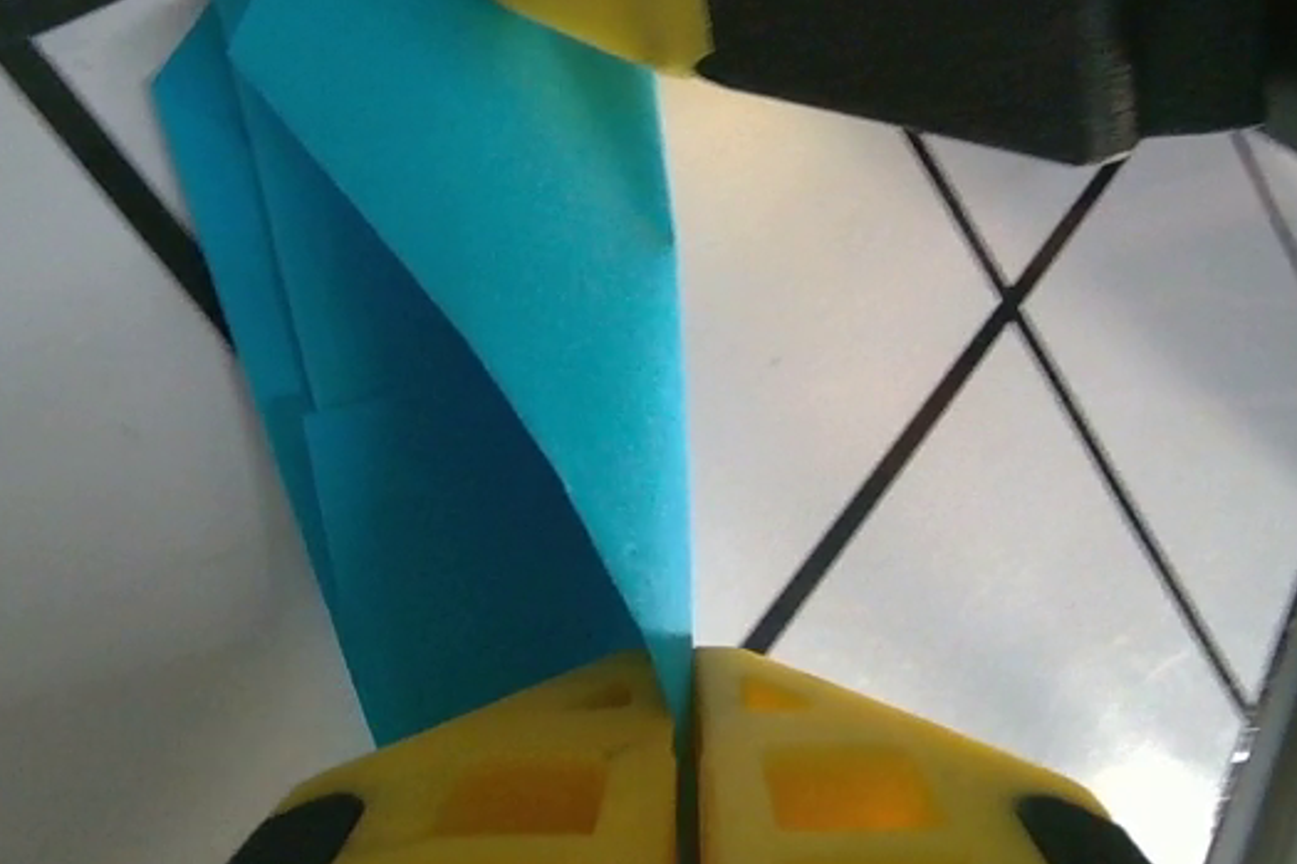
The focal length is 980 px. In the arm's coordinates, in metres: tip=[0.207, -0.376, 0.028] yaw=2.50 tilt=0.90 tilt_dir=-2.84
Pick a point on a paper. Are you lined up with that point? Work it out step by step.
Paper: at (424, 177)
Where the gripper would land if lowered vertically: (583, 676)
Gap right in the picture ~ -0.023 m
Gap up in the picture ~ 0.051 m
Picture right, in the arm's axes = (cos(yaw), sin(yaw)) = (cos(2.50), sin(2.50)) = (-0.801, 0.598)
Picture up, in the arm's axes = (-sin(yaw), cos(yaw)) = (-0.598, -0.801)
Move = gap right * picture right + gap up * picture up = -0.023 * (-0.801, 0.598) + 0.051 * (-0.598, -0.801) = (-0.012, -0.055) m
Target = tip + move = (0.207, -0.376) + (-0.012, -0.055) = (0.195, -0.431) m
Distance to move = sqrt((-0.012)**2 + (-0.055)**2) = 0.056 m
Lined up (within 0.02 m)? 0.056 >= 0.02, so no
